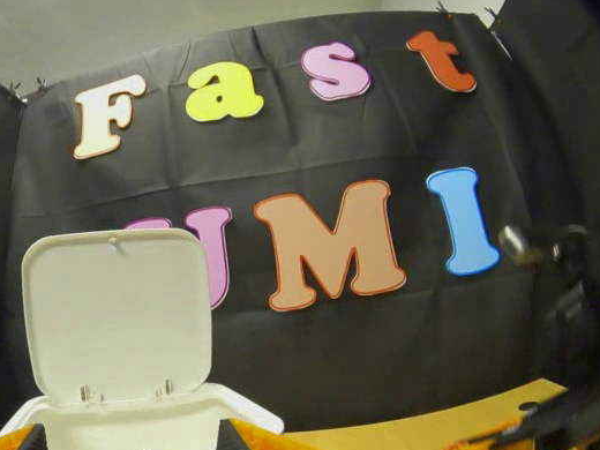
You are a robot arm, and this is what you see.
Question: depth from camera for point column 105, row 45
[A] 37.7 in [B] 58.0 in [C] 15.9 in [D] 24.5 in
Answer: B

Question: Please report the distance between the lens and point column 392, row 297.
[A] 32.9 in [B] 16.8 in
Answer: A

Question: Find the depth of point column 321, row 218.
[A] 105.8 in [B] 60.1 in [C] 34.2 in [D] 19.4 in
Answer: C

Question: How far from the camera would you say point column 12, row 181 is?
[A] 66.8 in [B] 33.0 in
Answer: B

